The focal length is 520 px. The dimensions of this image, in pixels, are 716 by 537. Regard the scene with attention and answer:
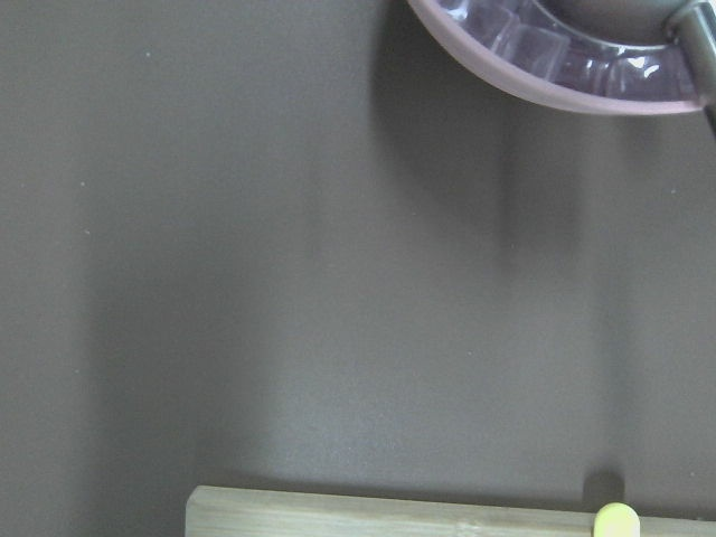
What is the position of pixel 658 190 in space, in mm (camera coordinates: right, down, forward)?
(154, -39, 266)

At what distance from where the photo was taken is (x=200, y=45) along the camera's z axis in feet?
0.87

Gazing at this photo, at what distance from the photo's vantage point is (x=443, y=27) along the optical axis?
17.6 centimetres

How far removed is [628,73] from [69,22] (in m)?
0.27

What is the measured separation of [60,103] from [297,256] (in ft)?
0.48

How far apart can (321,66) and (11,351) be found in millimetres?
225

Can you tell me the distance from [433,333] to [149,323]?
5.97 inches

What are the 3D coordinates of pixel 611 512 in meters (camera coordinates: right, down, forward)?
(0.125, 0.122, 0.256)

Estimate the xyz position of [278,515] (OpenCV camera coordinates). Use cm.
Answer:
(-4.2, 12.8, 26.7)

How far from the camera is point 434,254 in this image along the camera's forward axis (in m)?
0.27

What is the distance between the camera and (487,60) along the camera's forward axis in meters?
0.17

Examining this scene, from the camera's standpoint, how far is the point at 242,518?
0.877 ft

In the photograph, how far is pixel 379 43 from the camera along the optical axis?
264 mm

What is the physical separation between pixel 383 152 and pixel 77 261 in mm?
172

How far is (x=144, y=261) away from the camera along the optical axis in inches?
10.80

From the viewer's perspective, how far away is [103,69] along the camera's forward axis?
0.27 m

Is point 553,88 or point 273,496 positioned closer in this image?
point 553,88

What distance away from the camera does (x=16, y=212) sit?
0.899ft

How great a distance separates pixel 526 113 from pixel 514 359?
12.8 cm

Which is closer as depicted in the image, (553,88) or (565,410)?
(553,88)
